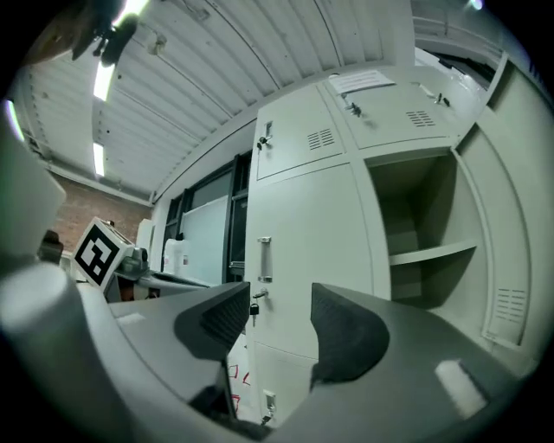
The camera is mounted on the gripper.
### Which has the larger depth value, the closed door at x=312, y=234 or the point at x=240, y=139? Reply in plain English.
The point at x=240, y=139 sits farther back.

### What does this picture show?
It shows a wide-angle view past two dark-tipped gripper fingers toward a pale metal locker cabinet with keys in its locks and one compartment standing open.

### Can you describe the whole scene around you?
You are facing a pale metal locker cabinet, with closed doors that have handles and hanging keys, and an open compartment with a shelf on the right. Your gripper's two dark-tipped fingers reach in from the bottom, and a block with a black-and-white square marker is on the left. Overhead is a white ridged ceiling with bright strip lights, and part of a brick wall shows in the background.

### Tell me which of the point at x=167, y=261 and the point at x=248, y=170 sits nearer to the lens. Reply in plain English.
That would be the point at x=167, y=261.

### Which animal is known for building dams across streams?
Beavers are known for building dams across streams.

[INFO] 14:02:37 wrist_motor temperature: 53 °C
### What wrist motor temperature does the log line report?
The log line reports a wrist motor temperature of 53 °C.

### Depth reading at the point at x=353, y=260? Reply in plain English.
0.22 m or so.

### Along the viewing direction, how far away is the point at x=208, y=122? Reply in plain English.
1.47 m, roughly.

